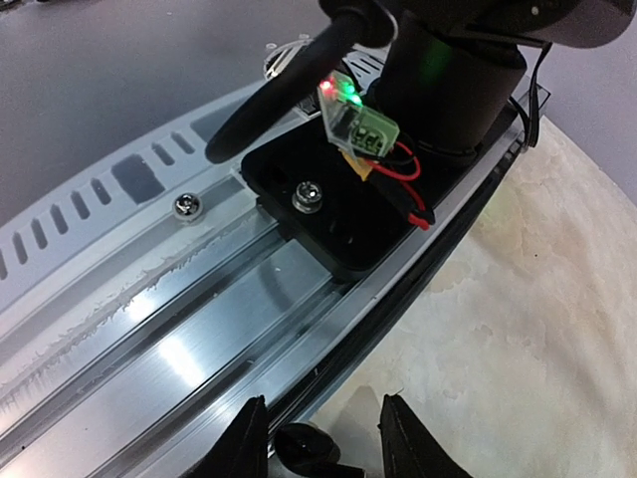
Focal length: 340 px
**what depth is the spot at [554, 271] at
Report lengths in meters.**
0.151 m

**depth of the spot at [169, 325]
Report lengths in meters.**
0.104 m

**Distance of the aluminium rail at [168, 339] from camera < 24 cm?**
yes

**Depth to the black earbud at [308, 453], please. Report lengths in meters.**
0.083 m

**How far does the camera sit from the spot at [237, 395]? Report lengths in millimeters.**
97 mm

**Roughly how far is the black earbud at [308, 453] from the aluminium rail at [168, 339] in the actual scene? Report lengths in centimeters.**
5.7 cm

